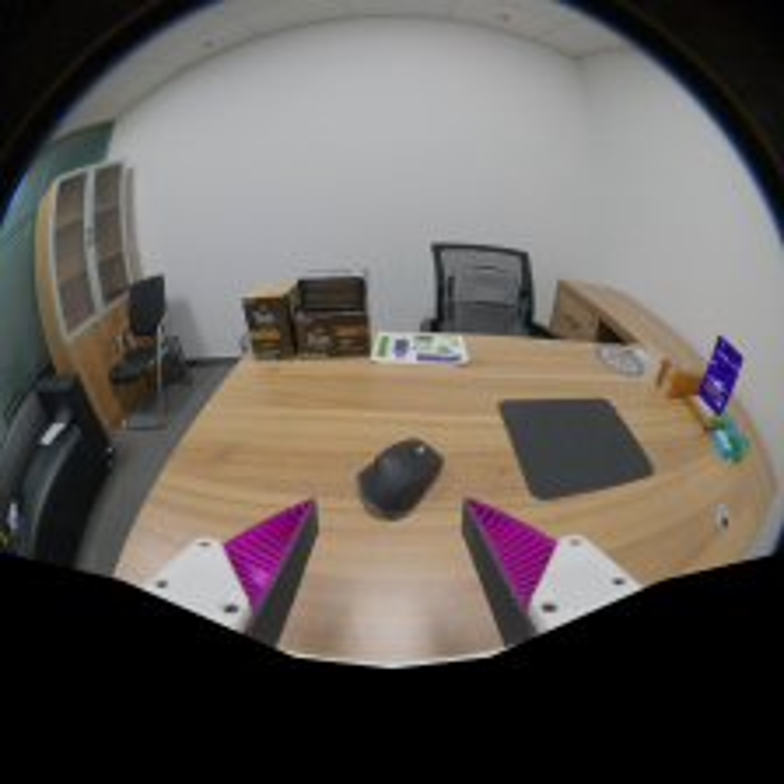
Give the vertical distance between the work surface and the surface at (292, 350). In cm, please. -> 2.2 centimetres
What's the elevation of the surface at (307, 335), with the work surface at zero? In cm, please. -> 5.6 centimetres
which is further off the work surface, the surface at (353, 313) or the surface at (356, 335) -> the surface at (353, 313)
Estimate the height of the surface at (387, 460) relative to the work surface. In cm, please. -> 4.7 centimetres
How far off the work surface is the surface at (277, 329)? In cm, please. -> 7.5 centimetres
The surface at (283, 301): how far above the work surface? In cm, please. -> 13.3 centimetres
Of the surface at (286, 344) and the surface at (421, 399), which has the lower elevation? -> the surface at (421, 399)
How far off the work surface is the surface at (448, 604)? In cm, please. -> 0.0 centimetres
